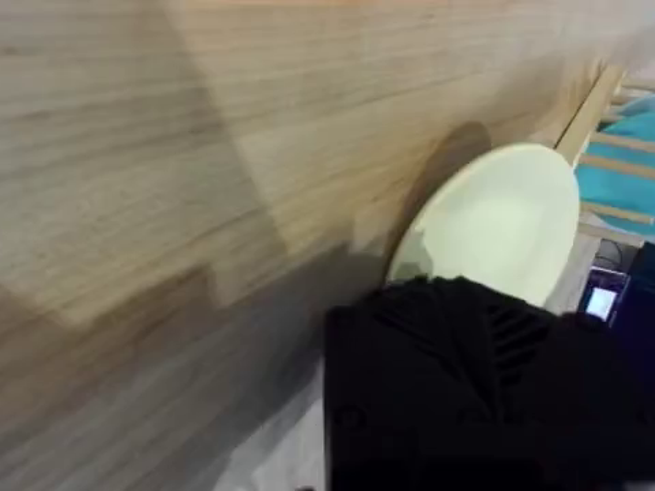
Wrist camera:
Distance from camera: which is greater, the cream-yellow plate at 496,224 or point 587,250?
Looks like point 587,250.
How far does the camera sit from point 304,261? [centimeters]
14.6 cm.
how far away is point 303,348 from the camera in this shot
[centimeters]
I'd estimate 16.3 cm.
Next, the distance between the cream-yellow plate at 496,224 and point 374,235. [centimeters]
roughly 6.5 cm
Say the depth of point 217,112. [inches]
Looks like 4.0 in.
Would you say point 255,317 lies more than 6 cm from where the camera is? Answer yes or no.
yes
